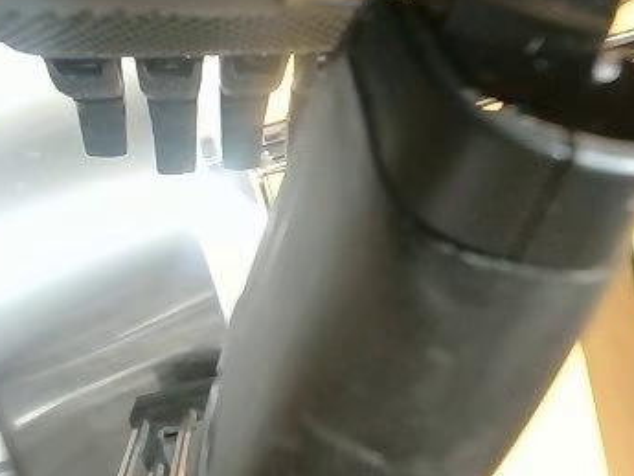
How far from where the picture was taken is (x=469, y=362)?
0.191 feet

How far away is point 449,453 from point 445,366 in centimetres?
1.2

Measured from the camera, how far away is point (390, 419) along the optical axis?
6.3 cm

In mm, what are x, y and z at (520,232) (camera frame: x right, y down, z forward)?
(17, -1, 52)

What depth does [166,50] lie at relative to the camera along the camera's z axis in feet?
0.279

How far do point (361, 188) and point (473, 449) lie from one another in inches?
1.23

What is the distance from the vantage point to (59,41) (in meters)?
0.079

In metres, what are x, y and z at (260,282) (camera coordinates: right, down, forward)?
(-0.008, 0.006, 0.072)

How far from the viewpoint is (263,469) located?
7.2 centimetres

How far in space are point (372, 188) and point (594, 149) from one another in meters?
0.018

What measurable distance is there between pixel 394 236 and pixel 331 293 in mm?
10

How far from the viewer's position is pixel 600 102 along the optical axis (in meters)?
0.061

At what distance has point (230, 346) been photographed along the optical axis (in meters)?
0.080

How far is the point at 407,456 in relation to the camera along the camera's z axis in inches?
2.55

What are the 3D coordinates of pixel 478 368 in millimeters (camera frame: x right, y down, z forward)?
(15, 13, 59)

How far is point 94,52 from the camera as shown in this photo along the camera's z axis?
0.084m

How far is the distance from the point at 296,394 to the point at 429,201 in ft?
0.093

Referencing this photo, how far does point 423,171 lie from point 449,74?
11mm
